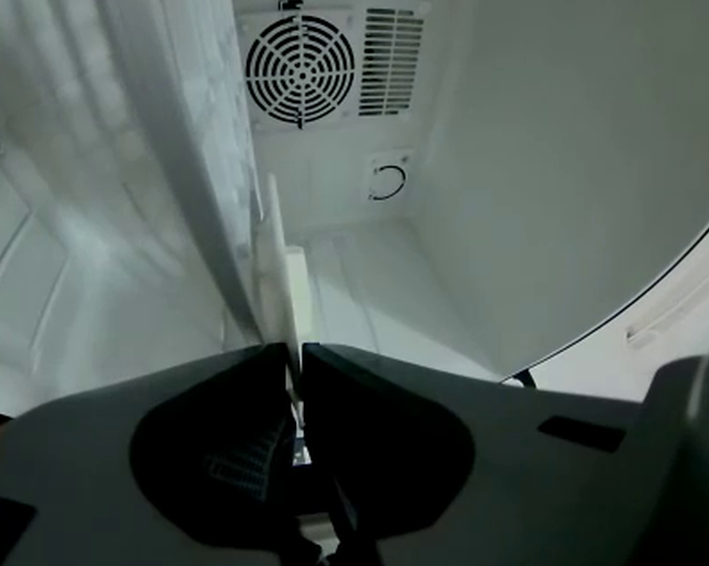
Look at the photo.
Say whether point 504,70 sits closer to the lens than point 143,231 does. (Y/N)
Y
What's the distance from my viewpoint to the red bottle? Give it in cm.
no red bottle in this image
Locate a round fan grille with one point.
300,66
